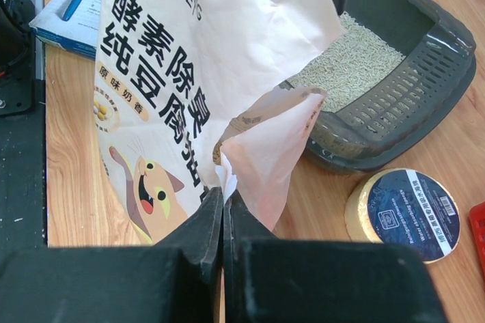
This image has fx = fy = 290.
Prompt: Sideways adjustment for the dark blue label at (413, 214)? Reply in plain English.
Response: With respect to the gripper tips, the lateral displacement of the dark blue label at (413, 214) is 20.4 centimetres to the right.

Prompt: How far does the arm still need to advance before the fingertips are even with the dark blue label at (413, 214)? Reply in plain English.
Response: Along the gripper's pointing direction, the dark blue label at (413, 214) lies ahead of the fingertips by 7.0 centimetres.

